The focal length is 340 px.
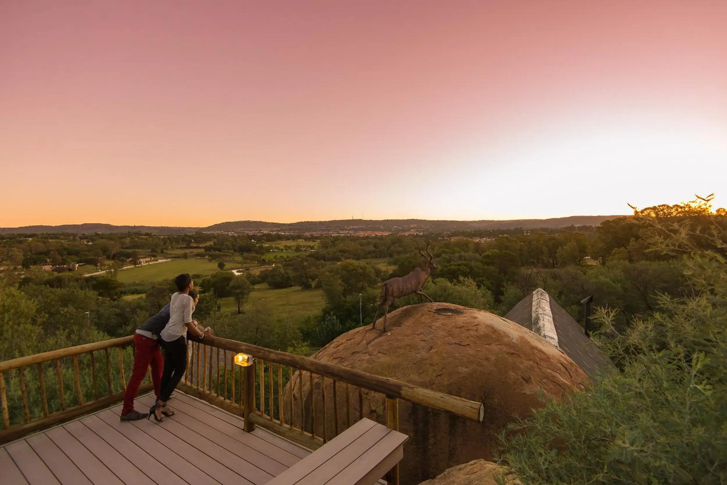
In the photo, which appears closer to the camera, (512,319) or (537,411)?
(537,411)

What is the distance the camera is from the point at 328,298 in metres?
56.8

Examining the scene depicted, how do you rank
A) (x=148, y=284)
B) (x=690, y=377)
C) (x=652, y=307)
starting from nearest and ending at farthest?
(x=690, y=377), (x=652, y=307), (x=148, y=284)

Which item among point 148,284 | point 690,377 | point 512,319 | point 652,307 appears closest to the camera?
point 690,377

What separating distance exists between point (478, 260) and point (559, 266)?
52.5 feet

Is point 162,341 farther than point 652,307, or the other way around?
point 652,307

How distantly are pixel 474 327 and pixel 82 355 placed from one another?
2889 cm

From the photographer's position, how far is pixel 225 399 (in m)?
5.62

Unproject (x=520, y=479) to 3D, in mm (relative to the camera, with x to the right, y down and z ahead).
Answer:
(1199, 1804, 2617)

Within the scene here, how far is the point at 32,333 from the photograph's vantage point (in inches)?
931

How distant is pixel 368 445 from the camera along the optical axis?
3275 mm

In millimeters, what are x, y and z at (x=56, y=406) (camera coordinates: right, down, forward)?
(-11797, 6292, 13195)

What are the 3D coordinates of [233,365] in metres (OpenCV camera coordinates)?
(-2.03, 1.91, 5.36)

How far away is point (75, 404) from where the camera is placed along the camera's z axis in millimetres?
14484

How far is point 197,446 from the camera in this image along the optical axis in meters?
4.62

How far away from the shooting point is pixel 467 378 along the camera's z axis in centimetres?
540

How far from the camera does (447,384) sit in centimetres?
535

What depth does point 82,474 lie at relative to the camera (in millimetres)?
4117

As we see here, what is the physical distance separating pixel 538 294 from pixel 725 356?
18120 millimetres

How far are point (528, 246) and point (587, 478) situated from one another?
252 feet

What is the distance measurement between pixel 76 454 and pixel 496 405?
5.83m

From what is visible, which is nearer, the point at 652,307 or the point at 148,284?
the point at 652,307

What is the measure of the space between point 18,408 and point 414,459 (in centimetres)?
1459
